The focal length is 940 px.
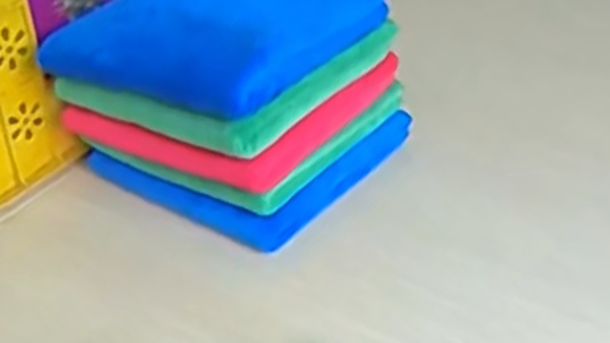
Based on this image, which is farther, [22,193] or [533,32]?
[533,32]

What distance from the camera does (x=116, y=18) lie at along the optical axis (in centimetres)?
64.1

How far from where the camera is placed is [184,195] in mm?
660

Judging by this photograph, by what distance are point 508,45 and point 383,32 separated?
984mm

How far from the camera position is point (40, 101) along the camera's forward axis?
69.8 centimetres

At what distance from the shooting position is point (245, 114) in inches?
21.59

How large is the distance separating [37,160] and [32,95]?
5.6 cm

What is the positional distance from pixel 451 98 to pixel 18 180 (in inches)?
41.13

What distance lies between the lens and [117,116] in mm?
648

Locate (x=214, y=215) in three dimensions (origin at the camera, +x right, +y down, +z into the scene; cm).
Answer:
(-6.3, 3.1, 65.1)

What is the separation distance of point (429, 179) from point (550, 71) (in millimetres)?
956

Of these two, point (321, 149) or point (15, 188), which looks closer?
point (321, 149)

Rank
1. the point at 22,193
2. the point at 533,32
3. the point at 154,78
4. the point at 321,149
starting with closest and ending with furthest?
1. the point at 154,78
2. the point at 321,149
3. the point at 22,193
4. the point at 533,32

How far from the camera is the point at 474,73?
1.614m

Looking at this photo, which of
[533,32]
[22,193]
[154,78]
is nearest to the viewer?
[154,78]

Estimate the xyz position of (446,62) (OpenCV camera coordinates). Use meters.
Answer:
(0.239, -0.185, 1.606)

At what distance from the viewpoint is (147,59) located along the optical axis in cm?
59.1

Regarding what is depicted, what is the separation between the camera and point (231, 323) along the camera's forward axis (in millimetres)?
655

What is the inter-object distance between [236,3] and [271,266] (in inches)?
7.28

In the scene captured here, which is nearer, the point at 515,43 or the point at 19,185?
the point at 19,185

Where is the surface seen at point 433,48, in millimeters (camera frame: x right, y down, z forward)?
(218, -209, 1605)

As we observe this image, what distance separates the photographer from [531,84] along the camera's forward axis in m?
1.625

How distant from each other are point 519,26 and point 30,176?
106.1cm
